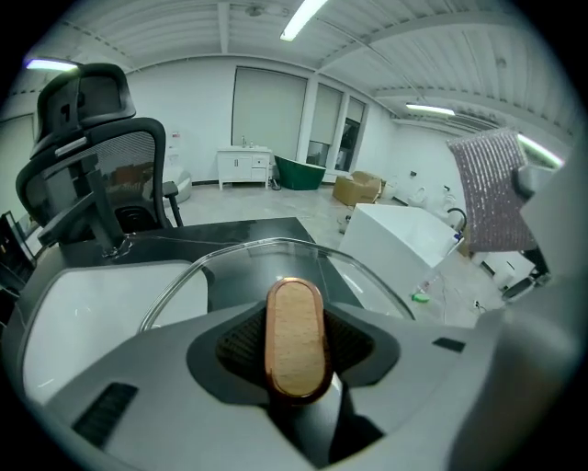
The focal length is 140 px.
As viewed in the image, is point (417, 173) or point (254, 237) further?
point (417, 173)

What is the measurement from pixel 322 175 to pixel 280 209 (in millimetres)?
1606

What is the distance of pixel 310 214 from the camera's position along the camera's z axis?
2116 mm

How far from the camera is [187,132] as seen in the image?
6.562 feet

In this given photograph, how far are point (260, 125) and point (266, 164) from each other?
1016 millimetres

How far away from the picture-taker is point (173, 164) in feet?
6.61

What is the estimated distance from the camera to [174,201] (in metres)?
0.61

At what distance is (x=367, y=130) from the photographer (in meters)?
3.17

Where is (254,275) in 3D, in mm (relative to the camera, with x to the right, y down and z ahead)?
(-53, 57, 185)

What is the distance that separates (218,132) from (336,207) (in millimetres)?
2869

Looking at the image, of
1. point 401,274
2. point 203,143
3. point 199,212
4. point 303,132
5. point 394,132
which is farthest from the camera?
point 394,132

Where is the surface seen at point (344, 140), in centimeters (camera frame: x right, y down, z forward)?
(145.0, -266.4, 334.0)

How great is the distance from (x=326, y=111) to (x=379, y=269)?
3816 mm

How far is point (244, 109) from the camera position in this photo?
2.24m

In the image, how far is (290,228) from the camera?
29.3 centimetres

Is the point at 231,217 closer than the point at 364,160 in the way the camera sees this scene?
Yes

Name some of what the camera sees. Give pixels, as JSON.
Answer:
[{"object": "lid", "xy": [277, 259]}]

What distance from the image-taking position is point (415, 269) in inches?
25.71
